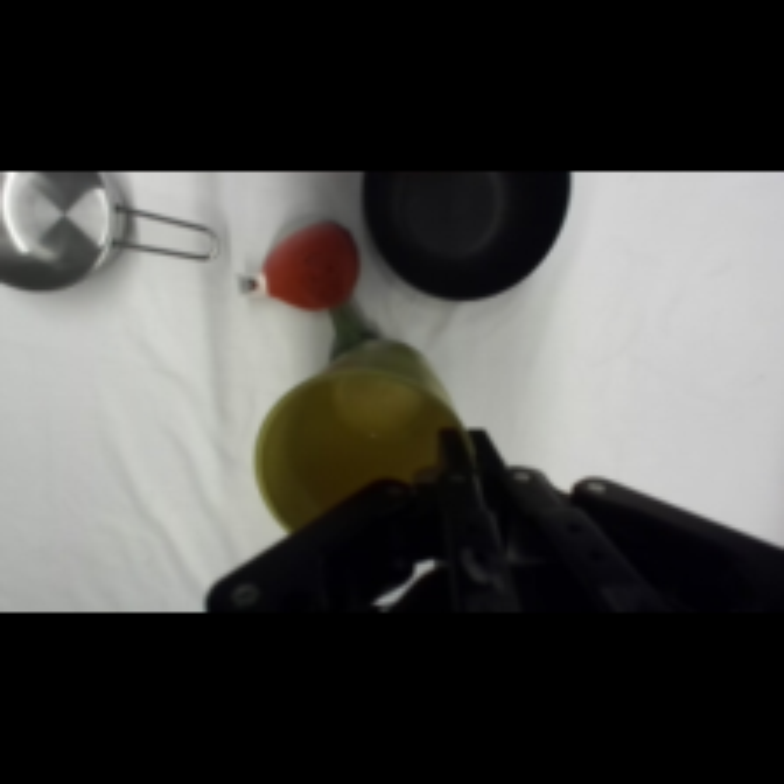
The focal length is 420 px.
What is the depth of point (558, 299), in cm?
44.5
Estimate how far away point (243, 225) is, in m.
0.397
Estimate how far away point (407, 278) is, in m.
0.374
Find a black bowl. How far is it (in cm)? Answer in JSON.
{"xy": [467, 229], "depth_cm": 41.5}
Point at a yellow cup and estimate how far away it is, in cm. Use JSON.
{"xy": [344, 449], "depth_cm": 20.8}
